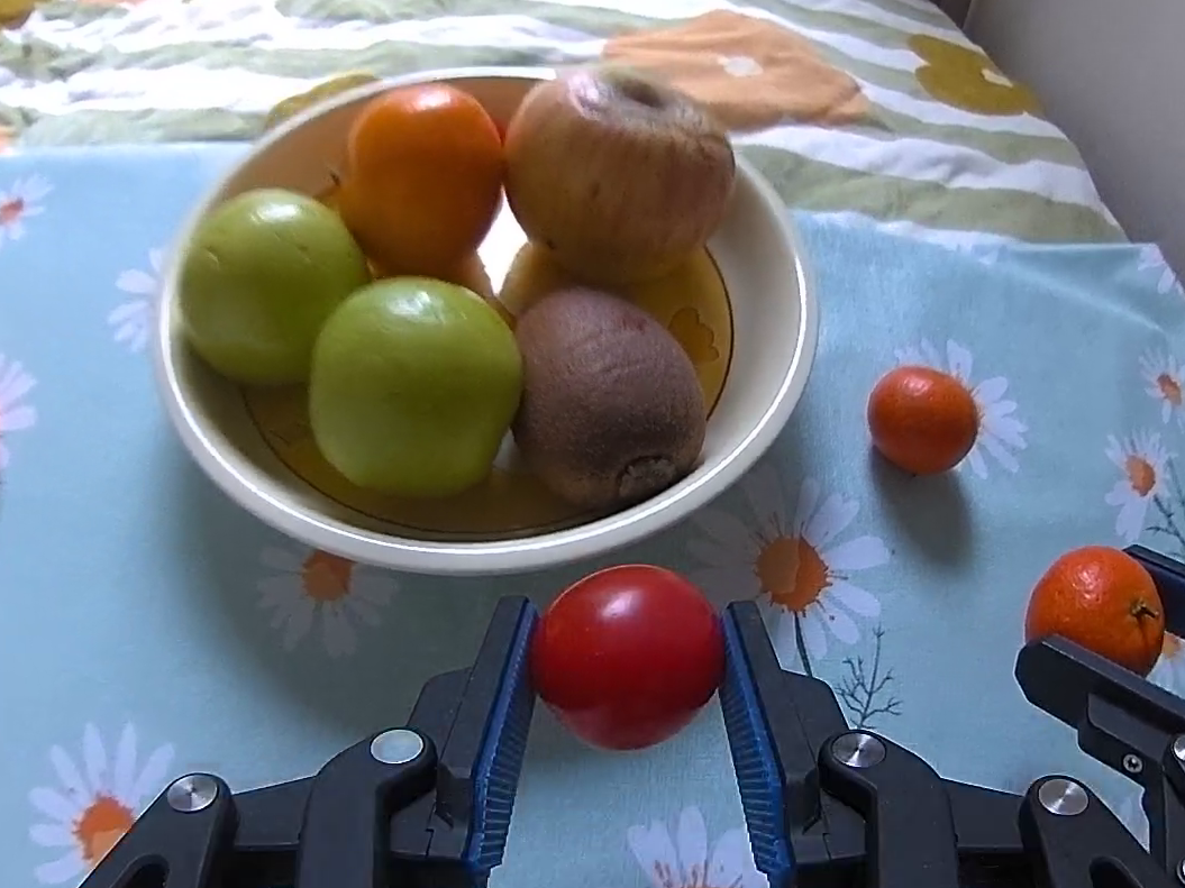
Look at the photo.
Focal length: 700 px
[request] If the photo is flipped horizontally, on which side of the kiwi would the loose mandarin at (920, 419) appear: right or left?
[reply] left
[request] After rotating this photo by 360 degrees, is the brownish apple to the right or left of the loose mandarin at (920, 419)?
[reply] left
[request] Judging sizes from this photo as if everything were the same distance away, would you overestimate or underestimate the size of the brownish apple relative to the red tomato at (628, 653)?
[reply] underestimate
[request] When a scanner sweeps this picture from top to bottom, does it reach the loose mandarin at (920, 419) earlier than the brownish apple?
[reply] no
